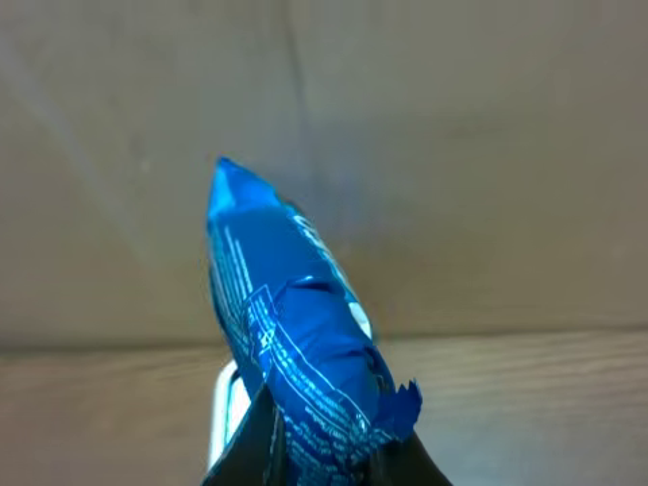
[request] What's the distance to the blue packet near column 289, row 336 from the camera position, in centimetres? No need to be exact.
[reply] Roughly 8 centimetres.
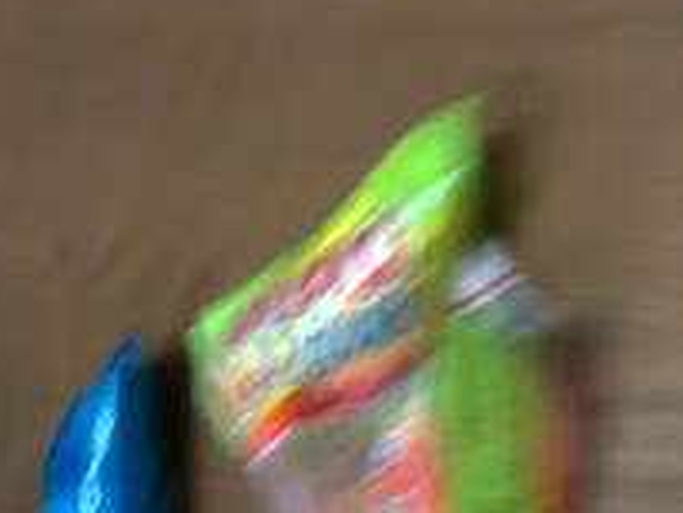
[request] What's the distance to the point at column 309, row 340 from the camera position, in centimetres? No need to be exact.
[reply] Roughly 33 centimetres.
